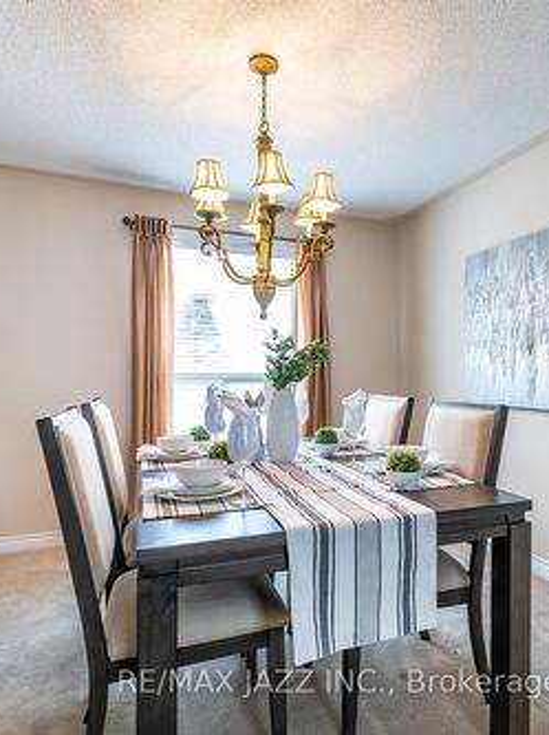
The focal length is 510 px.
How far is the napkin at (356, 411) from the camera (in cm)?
234.8
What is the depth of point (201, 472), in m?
1.519
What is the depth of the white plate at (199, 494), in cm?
155.3
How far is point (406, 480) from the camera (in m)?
1.592
